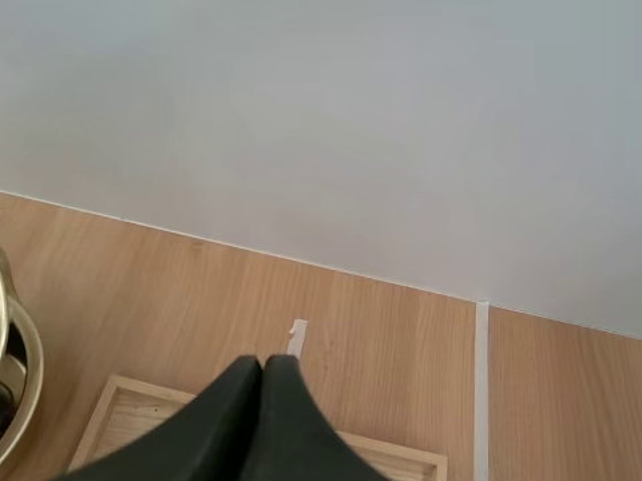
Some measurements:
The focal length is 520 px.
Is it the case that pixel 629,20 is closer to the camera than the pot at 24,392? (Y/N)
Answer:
Y
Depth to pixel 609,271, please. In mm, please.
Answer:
421 millimetres
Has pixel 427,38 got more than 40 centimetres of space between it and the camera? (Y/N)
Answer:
N
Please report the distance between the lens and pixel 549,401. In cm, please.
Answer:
44.6 centimetres
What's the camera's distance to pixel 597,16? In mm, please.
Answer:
255 millimetres
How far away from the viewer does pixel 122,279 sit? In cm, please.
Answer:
46.1 centimetres
